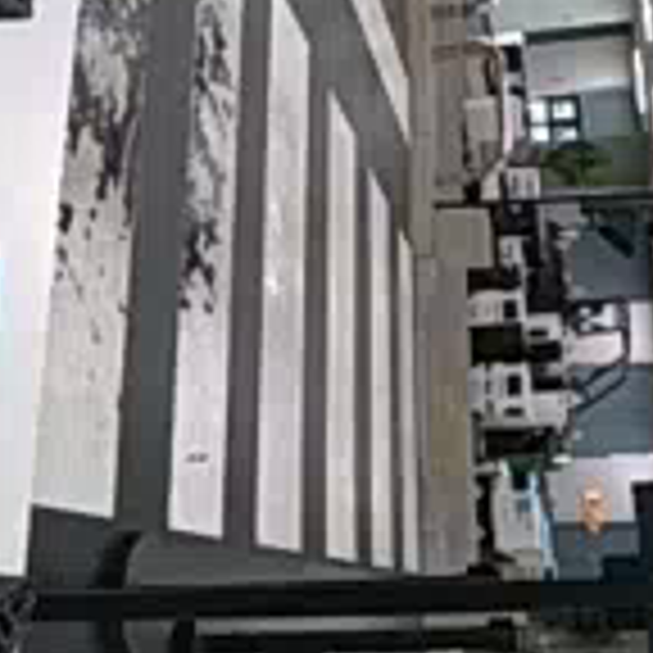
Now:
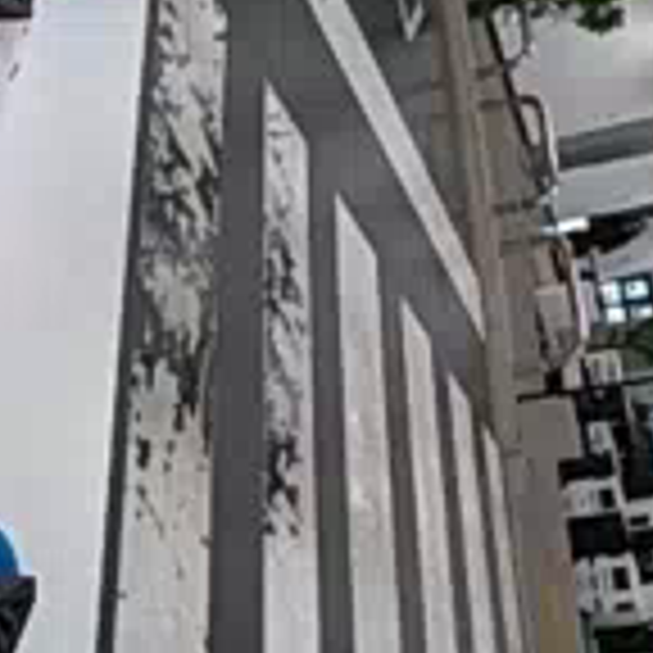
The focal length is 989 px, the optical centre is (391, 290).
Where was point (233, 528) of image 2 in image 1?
[150, 299]
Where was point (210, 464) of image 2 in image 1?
[131, 236]
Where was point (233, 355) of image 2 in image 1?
[159, 131]
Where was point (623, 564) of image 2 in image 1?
[518, 372]
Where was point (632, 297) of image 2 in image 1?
[558, 118]
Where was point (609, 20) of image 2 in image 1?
out of view
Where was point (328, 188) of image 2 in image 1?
out of view
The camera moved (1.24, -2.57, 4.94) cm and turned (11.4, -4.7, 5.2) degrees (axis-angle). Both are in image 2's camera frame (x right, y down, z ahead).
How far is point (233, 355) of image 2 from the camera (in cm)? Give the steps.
Same point in image 1: (159, 131)
Lens distortion: small
Corrected for the turn = (159, 131) rotated by (-11.4, 4.7, -5.2) degrees = (241, 347)
Shift in x = 241 - 233 = 8 px, too small to triangulate
Estimated depth ≈ 275.7 cm
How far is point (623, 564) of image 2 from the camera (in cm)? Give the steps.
Same point in image 1: (518, 372)
Lens distortion: small
Corrected for the turn = (518, 372) rotated by (-11.4, 4.7, -5.2) degrees = (624, 562)
Shift in y = 562 - 564 = -2 px, too small to triangulate
Estimated depth ≈ 924.1 cm
